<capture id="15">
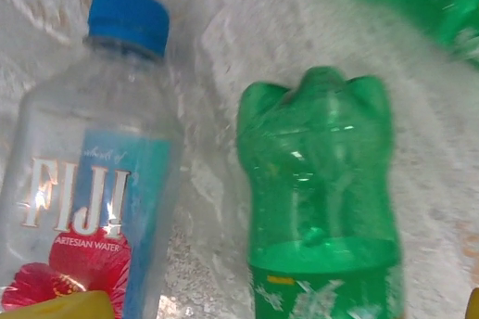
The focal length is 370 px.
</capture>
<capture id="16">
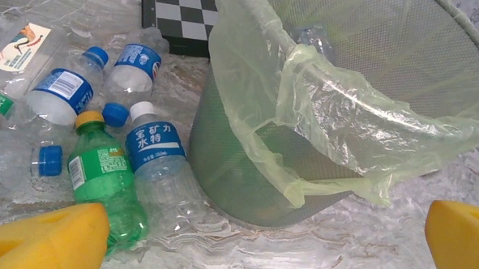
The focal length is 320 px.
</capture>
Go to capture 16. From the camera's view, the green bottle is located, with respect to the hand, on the left.
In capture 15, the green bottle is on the right.
